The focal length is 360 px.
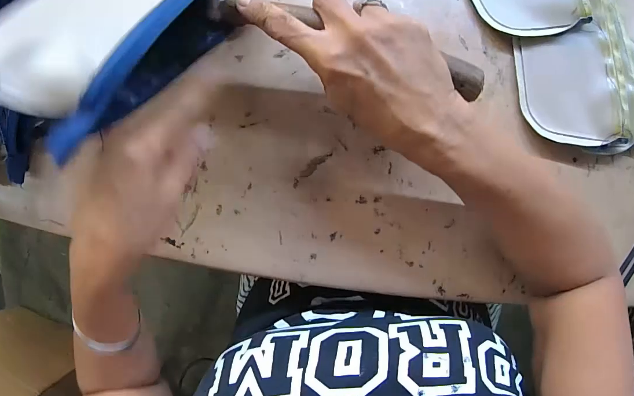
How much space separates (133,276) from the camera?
7.52 inches

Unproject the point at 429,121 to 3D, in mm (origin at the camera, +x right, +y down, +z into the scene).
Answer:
(62, -42, 185)

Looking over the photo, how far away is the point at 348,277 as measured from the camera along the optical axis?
0.28 meters

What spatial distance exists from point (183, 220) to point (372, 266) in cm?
15.9

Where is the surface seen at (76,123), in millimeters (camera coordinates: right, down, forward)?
(-112, -36, 137)

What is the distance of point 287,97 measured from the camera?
0.890 feet

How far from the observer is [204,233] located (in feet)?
0.93

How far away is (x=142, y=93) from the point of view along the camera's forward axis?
209 mm

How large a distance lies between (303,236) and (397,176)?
0.09m

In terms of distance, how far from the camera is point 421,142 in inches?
7.48

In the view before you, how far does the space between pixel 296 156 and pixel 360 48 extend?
11.8 centimetres

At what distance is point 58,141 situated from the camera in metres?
0.14

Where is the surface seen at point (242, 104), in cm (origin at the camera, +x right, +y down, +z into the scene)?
(-5.8, -7.4, 27.1)

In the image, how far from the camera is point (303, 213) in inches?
10.94

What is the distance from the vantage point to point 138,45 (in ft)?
0.48
